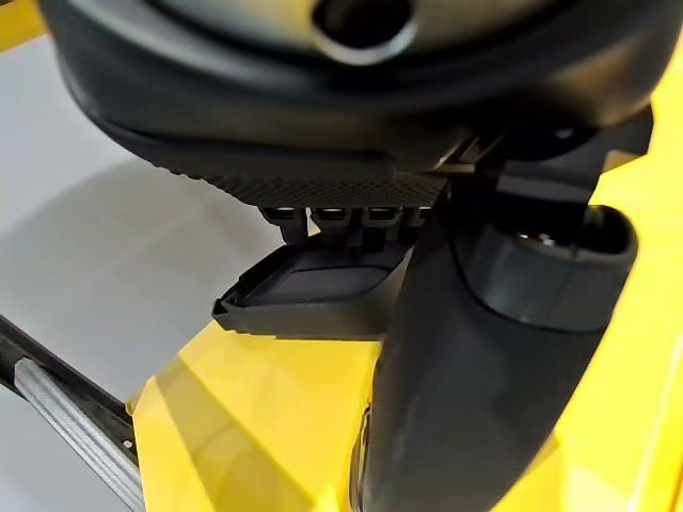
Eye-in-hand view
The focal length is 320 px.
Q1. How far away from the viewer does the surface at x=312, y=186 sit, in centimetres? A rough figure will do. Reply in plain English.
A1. The camera sees the surface at x=312, y=186 at a depth of 8 cm.

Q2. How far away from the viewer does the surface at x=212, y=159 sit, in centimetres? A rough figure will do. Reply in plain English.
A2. The camera sees the surface at x=212, y=159 at a depth of 6 cm.

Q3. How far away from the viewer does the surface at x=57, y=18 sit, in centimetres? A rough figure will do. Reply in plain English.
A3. The camera sees the surface at x=57, y=18 at a depth of 4 cm.

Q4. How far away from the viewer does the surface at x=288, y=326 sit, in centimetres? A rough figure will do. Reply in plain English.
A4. The camera sees the surface at x=288, y=326 at a depth of 19 cm.

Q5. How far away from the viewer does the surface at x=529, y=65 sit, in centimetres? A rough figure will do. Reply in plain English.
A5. The camera sees the surface at x=529, y=65 at a depth of 5 cm.

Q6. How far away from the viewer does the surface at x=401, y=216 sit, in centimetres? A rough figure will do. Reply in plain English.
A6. The camera sees the surface at x=401, y=216 at a depth of 11 cm.

